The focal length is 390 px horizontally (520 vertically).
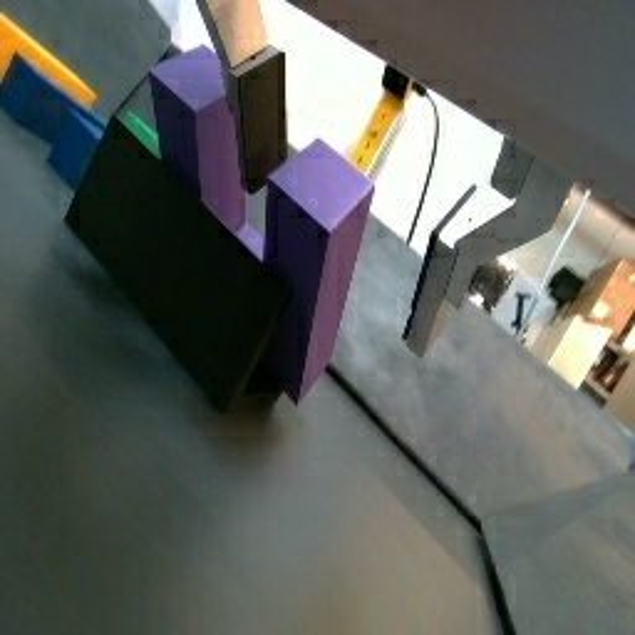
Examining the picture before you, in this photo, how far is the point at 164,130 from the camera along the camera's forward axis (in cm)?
17.4

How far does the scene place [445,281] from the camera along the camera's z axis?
0.107 meters

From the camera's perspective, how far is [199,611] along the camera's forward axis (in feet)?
0.279

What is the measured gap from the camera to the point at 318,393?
0.307 meters

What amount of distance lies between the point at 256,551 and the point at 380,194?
1.937 metres

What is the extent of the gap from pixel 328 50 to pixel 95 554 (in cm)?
72.0

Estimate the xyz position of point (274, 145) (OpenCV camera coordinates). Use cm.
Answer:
(-1.5, -5.3, 15.8)

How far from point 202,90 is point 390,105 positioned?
477 mm

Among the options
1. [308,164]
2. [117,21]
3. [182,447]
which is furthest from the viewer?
[117,21]

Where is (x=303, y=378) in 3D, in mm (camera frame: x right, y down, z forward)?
(-3, 21, 191)

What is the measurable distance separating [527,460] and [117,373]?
38.6 cm

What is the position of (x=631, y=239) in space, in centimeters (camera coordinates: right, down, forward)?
(344.5, -65.2, 412.6)

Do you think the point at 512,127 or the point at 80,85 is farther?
the point at 80,85

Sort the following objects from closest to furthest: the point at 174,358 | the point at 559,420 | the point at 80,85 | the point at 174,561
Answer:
the point at 174,561 → the point at 174,358 → the point at 80,85 → the point at 559,420

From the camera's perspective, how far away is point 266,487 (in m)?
0.144

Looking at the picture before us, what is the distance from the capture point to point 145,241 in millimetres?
181

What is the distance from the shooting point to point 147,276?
180 millimetres

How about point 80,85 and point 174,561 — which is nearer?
point 174,561

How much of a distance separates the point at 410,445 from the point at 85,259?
290mm

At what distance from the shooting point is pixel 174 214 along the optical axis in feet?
0.581

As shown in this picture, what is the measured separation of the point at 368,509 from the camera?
0.198 m

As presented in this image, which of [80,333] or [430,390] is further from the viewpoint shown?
[430,390]

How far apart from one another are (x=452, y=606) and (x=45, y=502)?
0.579ft
